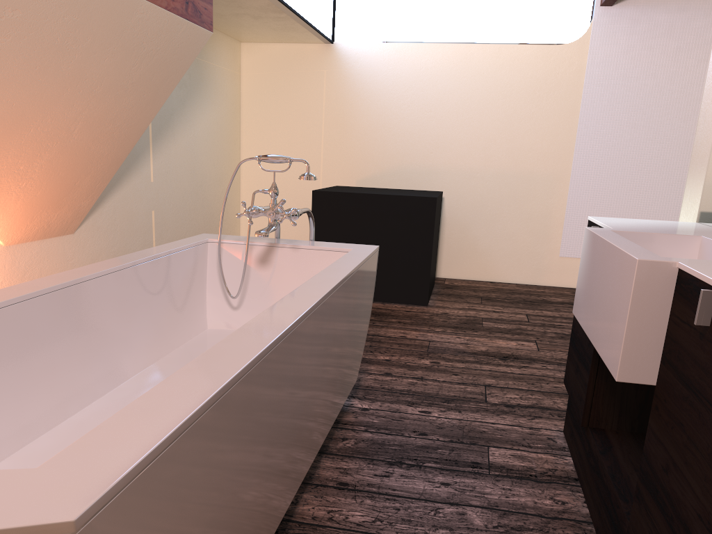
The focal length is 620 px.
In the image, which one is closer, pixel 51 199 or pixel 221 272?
pixel 221 272

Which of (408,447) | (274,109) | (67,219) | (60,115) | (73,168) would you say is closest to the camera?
(408,447)

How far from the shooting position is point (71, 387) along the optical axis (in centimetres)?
172

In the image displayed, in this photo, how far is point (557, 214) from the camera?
5.11 metres

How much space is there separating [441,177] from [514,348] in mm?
2170

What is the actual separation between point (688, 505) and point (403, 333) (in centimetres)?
261

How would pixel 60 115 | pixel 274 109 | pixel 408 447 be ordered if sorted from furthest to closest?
pixel 274 109 → pixel 60 115 → pixel 408 447

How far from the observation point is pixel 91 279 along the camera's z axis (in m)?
1.80

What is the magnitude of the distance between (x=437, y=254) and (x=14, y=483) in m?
4.84

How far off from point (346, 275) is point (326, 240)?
2445mm

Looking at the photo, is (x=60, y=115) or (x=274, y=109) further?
(x=274, y=109)

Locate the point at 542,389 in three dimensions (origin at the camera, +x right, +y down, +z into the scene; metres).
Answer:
(0.87, 0.46, 2.87)

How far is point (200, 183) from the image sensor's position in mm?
4746

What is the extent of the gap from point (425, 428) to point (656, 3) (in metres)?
4.07

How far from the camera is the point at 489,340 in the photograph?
3.61 metres

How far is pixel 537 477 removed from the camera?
208 centimetres

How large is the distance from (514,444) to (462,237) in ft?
10.4

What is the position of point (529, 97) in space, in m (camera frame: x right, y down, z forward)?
(1.40, -1.56, 4.97)

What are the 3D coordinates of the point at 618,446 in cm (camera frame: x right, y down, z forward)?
(80, 47, 188)

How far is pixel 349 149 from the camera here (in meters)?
5.32

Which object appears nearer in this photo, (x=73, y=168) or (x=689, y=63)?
(x=73, y=168)

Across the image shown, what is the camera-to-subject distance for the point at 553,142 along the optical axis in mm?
4998

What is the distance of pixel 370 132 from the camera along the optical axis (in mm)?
5252
